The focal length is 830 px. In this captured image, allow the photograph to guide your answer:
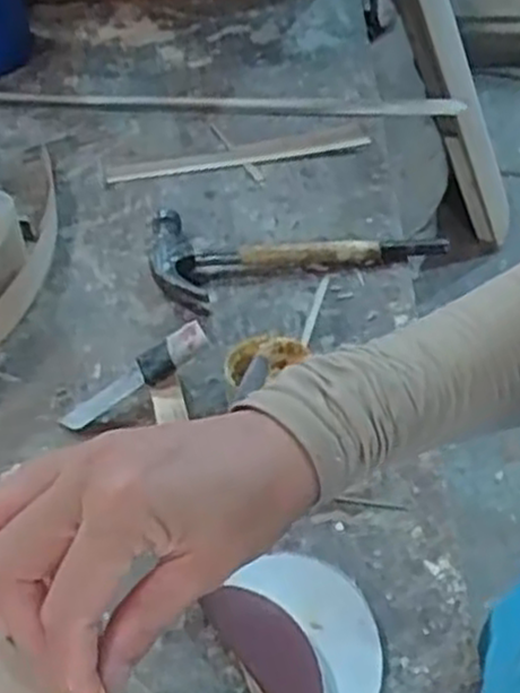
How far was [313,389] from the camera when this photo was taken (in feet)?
1.070

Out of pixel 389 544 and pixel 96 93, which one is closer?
pixel 389 544

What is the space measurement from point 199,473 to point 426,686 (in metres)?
0.250

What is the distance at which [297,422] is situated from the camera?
1.031 feet

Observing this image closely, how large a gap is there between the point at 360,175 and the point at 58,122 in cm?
29.2

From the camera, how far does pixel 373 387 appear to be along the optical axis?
0.328m

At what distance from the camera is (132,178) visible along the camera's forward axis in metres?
0.742

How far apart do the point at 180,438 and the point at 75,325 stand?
0.354 m

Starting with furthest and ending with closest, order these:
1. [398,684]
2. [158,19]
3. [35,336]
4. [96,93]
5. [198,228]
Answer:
[158,19]
[96,93]
[198,228]
[35,336]
[398,684]

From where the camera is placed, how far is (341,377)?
33.1 cm

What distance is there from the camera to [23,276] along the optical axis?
642mm

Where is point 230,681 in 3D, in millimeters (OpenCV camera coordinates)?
(-16, 185, 458)

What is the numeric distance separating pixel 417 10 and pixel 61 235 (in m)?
1.044

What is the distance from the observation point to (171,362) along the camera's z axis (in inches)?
21.97

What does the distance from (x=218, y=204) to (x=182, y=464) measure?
465 millimetres

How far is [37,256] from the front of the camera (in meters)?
0.669

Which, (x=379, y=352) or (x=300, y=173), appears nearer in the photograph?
(x=379, y=352)

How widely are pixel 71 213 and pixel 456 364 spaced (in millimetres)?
457

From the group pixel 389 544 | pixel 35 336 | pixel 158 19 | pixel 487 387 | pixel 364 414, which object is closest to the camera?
pixel 364 414

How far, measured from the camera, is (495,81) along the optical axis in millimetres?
2255

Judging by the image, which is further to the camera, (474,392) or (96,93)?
(96,93)

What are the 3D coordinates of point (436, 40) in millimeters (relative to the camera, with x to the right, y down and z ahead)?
(350, -606, 1631)

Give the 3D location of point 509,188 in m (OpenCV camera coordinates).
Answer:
(0.630, -0.400, 2.068)
